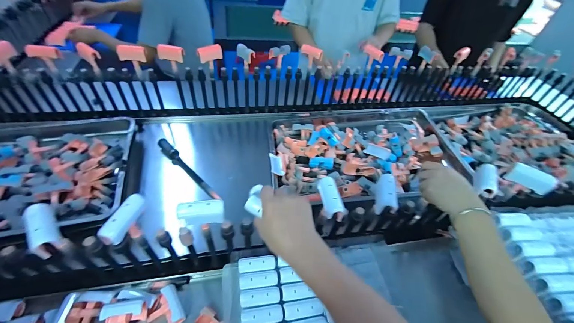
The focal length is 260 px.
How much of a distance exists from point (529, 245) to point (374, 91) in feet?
2.36

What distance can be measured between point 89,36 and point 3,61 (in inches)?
24.42

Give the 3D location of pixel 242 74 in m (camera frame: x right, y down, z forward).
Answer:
(-0.155, -0.300, 0.885)

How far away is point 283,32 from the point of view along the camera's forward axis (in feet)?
5.99

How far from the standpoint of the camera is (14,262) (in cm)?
43.0

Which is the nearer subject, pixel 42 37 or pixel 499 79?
pixel 499 79

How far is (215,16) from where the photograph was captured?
5.927 ft

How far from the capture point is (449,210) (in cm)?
45.1

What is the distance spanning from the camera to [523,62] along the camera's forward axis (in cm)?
106.3

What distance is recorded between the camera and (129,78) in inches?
32.76

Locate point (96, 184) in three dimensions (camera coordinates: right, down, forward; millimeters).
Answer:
(-500, 61, 670)

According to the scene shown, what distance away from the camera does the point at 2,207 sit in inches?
23.99

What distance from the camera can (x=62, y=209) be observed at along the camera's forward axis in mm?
623

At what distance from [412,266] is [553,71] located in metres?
1.09

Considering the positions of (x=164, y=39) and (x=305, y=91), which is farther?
(x=164, y=39)

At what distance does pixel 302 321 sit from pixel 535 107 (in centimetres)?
138.5

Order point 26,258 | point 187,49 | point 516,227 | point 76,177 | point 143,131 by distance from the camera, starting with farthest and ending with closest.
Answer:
point 187,49
point 143,131
point 76,177
point 516,227
point 26,258

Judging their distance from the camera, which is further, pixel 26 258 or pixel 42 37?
pixel 42 37

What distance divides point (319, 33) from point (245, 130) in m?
0.54

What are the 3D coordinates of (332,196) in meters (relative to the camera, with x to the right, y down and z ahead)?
(0.080, 0.062, 0.449)

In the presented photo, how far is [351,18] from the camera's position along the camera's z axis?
110.4cm

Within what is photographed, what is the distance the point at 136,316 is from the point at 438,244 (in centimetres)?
71.0

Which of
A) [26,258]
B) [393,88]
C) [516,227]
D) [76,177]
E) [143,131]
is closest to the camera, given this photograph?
[26,258]
